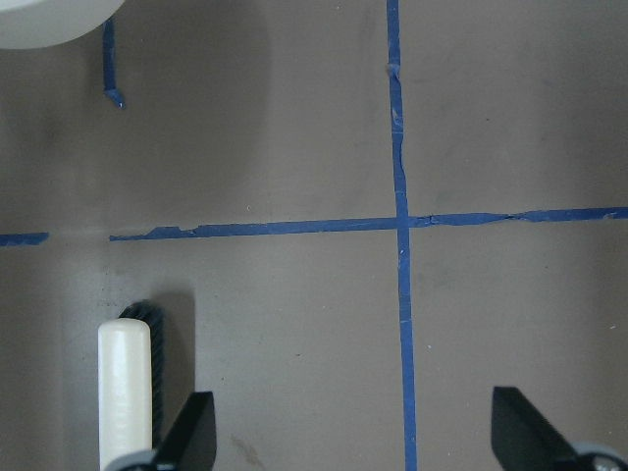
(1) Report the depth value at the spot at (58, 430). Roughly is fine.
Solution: 39 centimetres or so.
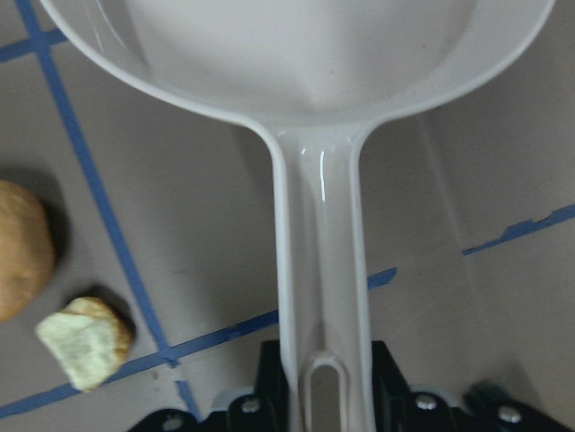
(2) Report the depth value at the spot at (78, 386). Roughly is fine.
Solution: 29 centimetres or so.
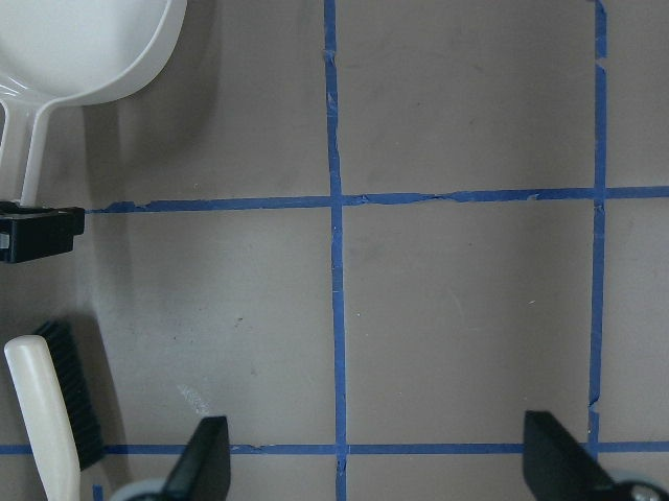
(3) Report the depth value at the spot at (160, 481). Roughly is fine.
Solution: 48 centimetres or so.
